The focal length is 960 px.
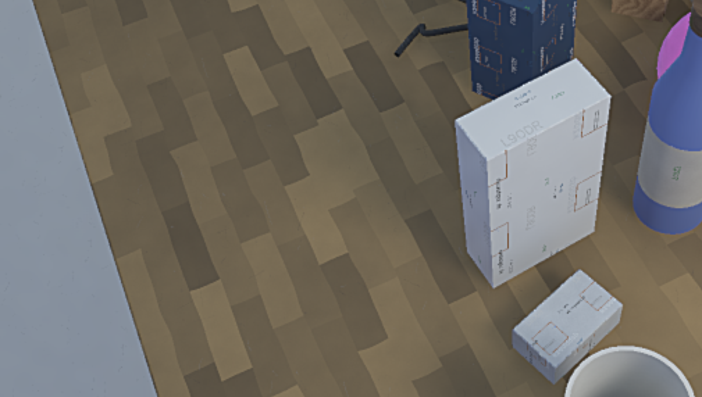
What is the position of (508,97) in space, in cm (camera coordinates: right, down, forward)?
(10.5, -6.8, 63.6)

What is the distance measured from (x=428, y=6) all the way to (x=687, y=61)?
36.4 centimetres

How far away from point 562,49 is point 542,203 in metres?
0.206

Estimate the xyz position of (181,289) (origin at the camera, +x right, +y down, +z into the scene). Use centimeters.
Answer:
(-13.8, 7.5, 79.9)

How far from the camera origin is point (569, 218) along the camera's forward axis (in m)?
0.730

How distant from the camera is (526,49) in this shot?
77.5 cm

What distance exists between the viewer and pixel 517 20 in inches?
29.65

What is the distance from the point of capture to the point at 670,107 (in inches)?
25.41

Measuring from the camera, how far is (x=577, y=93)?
0.629 m

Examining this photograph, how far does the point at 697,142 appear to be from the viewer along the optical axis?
0.654 metres

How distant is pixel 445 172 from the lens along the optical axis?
2.704 ft

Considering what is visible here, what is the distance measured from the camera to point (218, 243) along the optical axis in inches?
32.23
